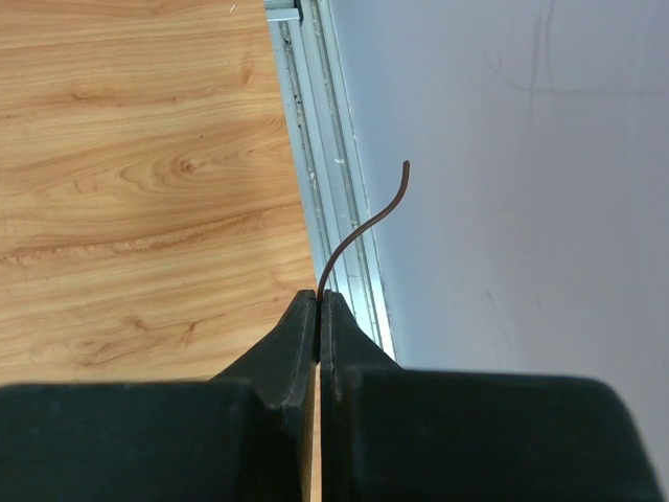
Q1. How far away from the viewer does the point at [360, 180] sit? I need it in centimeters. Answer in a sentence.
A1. The estimated depth of the point at [360, 180] from the camera is 39.6 cm.

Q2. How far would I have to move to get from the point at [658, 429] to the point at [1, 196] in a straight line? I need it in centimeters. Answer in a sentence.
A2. The direct distance between the point at [658, 429] and the point at [1, 196] works out to 39.8 cm.

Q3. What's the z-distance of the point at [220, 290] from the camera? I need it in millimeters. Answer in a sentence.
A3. The range from the camera to the point at [220, 290] is 345 mm.

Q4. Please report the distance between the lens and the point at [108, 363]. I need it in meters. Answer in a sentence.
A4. The distance between the lens and the point at [108, 363] is 0.324 m.

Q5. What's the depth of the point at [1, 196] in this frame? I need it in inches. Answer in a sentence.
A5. Relative to the camera, the point at [1, 196] sits at a depth of 12.2 in.

